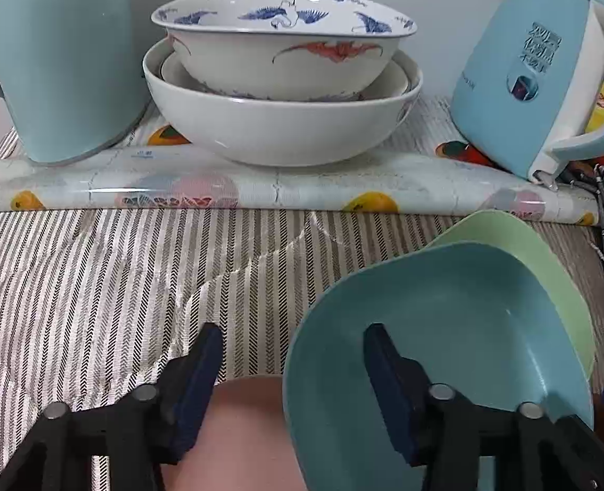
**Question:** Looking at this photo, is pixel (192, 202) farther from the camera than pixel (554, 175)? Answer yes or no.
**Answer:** No.

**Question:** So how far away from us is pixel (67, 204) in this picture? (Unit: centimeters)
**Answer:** 17.8 cm.

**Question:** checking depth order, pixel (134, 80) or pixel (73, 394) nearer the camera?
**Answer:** Pixel (73, 394).

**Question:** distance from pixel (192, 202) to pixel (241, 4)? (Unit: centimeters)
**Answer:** 19.1 cm.

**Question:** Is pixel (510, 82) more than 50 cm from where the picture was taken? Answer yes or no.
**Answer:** No.

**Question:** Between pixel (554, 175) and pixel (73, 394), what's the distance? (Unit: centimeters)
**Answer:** 40.4 cm.

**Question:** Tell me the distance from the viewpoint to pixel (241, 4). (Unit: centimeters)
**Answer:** 22.3 cm.

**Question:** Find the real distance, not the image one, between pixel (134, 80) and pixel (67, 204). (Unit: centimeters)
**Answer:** 12.0 cm.

